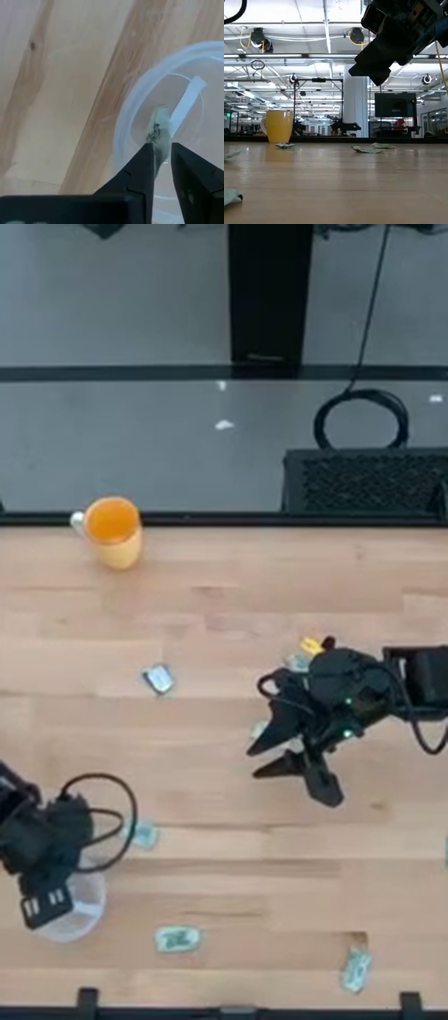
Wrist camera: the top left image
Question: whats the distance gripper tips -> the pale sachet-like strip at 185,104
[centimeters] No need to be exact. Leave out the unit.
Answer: 6

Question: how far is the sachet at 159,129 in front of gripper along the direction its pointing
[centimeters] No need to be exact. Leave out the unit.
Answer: 1

